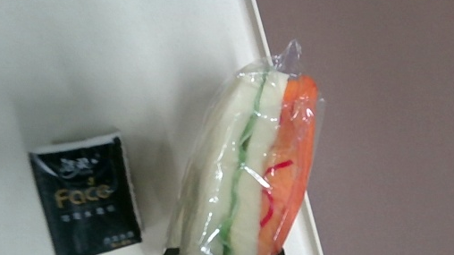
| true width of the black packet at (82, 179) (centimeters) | 5.2 |
